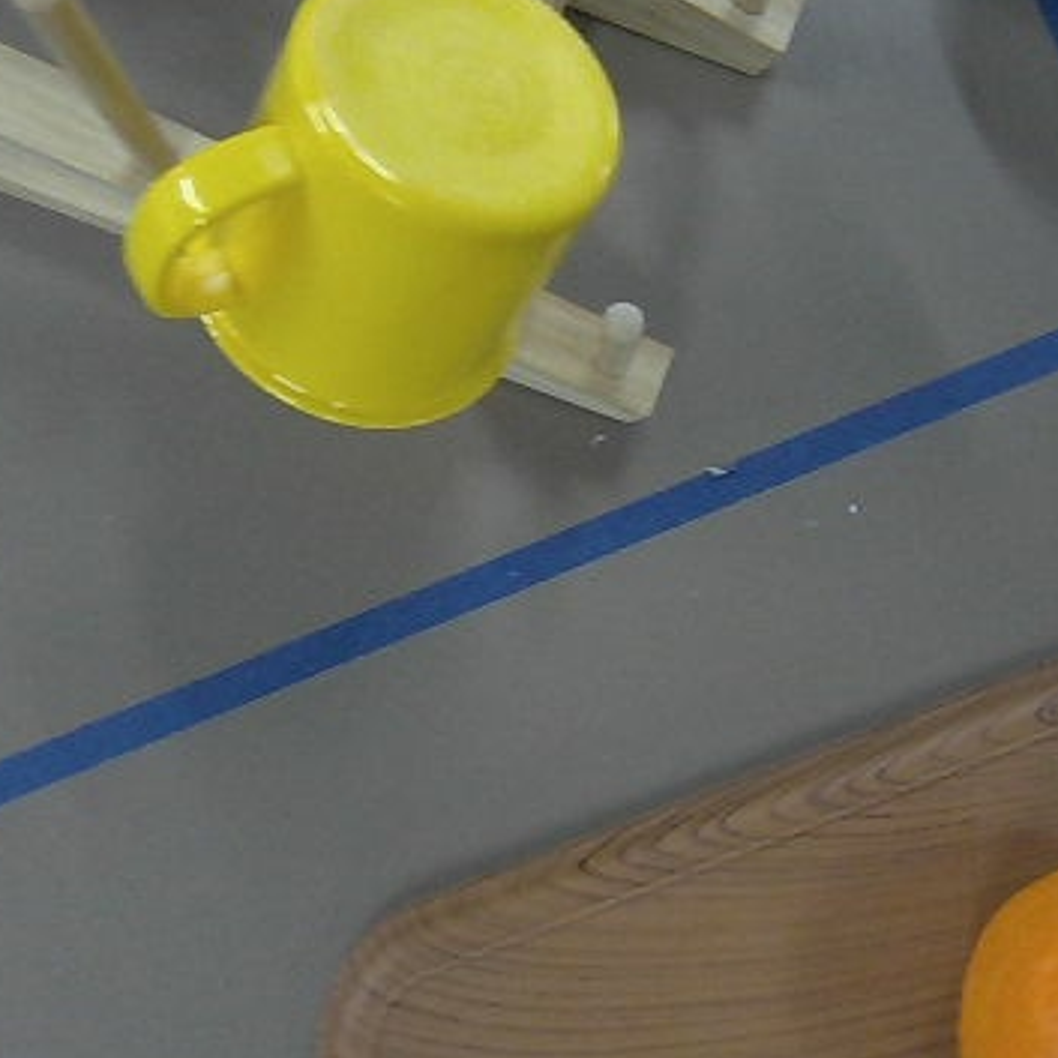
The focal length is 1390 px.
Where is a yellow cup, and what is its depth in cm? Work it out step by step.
Location: (361, 247)
Edge pixels: (265, 98), (538, 288)
Size in the image = sqrt((538 - 265)^2 + (288 - 98)^2) = 333 px
True size ≈ 6.2 cm
Distance from the camera = focal length * true size / size in the image = 1390 * 6.2 / 333 = 25.9 cm
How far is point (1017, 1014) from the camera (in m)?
0.288
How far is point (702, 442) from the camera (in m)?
0.355
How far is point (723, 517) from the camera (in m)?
0.352
